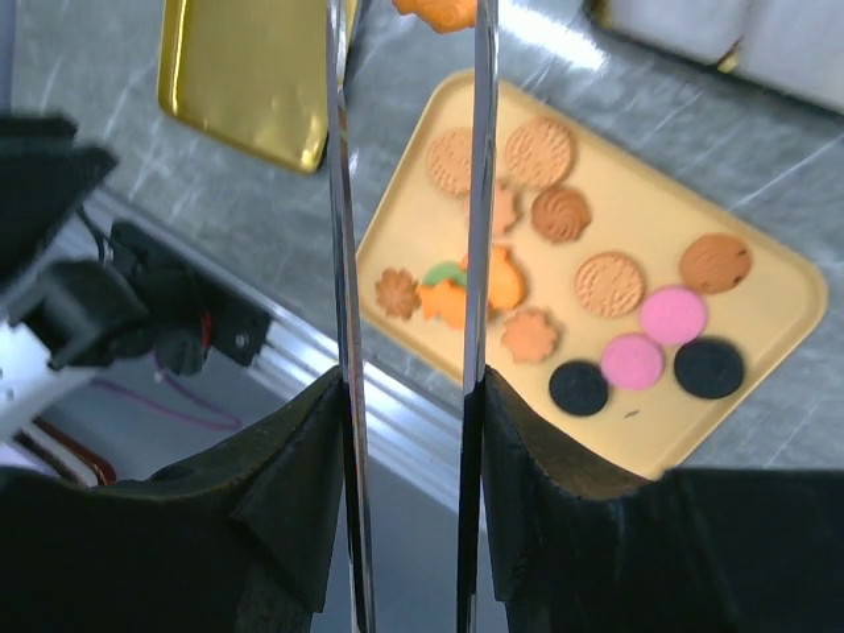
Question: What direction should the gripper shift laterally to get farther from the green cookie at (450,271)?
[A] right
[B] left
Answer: B

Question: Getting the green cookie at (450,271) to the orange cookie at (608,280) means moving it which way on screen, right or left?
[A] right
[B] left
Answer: A

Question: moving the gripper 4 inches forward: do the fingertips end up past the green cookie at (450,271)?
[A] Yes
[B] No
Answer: B

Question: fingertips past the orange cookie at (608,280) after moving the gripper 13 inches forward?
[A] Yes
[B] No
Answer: A

